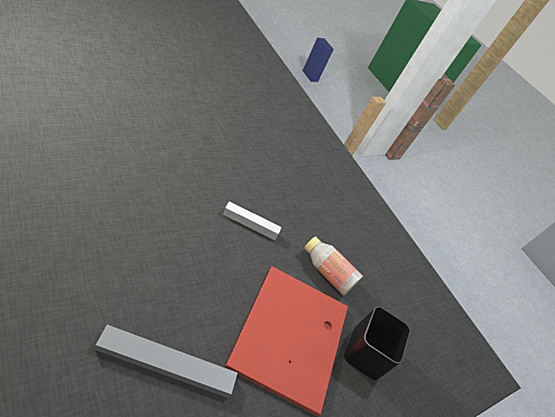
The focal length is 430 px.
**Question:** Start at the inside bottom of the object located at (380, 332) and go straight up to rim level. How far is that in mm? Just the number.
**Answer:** 65

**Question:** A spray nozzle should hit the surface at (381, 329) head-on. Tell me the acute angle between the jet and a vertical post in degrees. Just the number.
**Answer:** 90

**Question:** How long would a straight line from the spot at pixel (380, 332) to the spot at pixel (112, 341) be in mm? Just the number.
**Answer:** 418

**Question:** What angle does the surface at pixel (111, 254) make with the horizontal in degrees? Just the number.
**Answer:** 0

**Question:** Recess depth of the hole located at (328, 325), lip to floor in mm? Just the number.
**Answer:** 5

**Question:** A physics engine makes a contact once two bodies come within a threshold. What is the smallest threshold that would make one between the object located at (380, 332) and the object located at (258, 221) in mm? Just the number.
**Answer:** 206

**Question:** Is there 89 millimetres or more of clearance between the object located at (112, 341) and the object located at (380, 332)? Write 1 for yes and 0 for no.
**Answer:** 1

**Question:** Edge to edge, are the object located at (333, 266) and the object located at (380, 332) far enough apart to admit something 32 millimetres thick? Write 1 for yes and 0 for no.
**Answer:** 1

